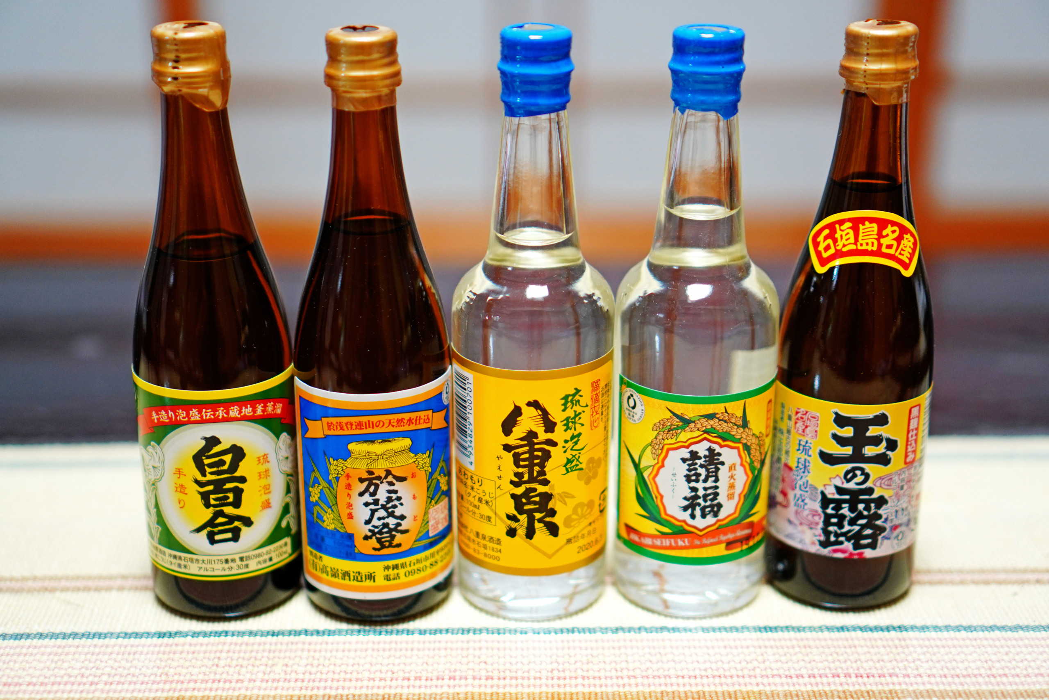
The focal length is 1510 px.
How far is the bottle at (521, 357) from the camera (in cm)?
42.8
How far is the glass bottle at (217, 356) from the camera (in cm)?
42.9
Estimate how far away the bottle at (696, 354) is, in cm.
42.9
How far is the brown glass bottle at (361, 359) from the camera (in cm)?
42.6
